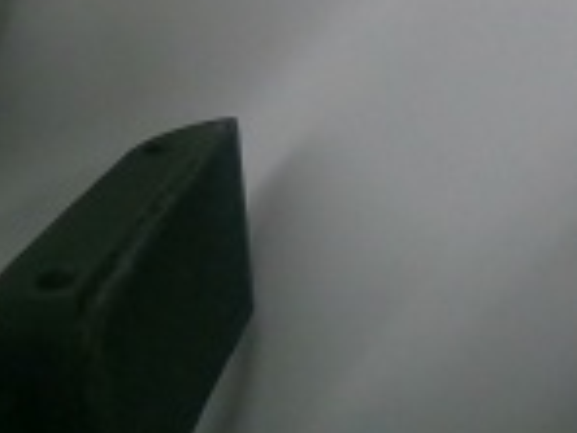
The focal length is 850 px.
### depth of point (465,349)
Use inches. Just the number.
4

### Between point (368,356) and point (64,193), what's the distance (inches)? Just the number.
2

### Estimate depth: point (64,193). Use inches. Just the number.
5

